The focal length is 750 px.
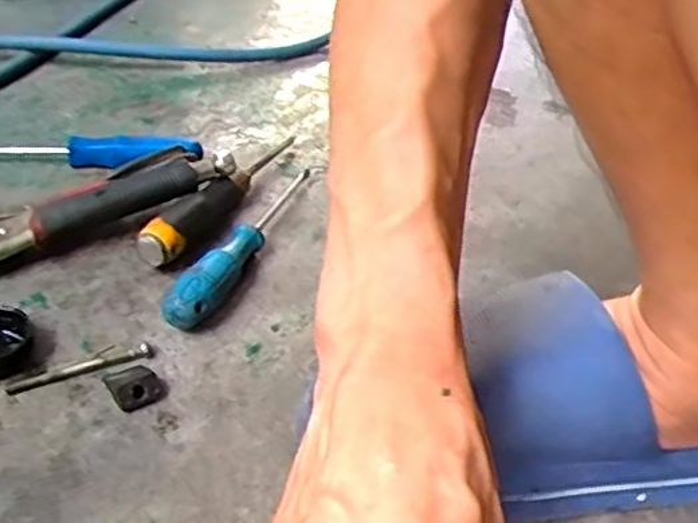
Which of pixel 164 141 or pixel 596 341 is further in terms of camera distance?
pixel 164 141

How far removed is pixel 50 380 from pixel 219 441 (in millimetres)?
101

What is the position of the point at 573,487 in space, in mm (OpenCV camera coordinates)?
(106, 107, 358)

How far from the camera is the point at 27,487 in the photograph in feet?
1.165

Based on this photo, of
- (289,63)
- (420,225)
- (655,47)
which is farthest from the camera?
(289,63)

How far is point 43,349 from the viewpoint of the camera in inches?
16.64

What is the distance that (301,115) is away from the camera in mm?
685

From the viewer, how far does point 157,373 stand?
16.72 inches

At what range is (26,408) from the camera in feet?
1.285

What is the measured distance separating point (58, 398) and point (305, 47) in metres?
0.529

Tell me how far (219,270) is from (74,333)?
91mm

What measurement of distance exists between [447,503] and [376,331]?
0.062 metres

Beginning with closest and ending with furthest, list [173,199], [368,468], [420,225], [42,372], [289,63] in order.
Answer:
[368,468]
[420,225]
[42,372]
[173,199]
[289,63]

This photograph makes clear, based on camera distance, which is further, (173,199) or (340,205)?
(173,199)

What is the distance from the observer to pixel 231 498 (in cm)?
36.2

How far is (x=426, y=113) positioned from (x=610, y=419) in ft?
0.538

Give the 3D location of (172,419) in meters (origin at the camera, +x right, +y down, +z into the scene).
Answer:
(-0.093, 0.083, 0.396)

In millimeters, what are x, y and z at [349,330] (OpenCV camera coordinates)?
(0, 25, 276)

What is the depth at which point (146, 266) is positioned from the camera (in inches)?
19.26

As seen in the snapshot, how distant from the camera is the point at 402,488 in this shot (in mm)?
240

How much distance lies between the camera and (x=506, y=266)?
1.743 feet

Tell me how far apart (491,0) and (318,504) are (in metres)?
0.208
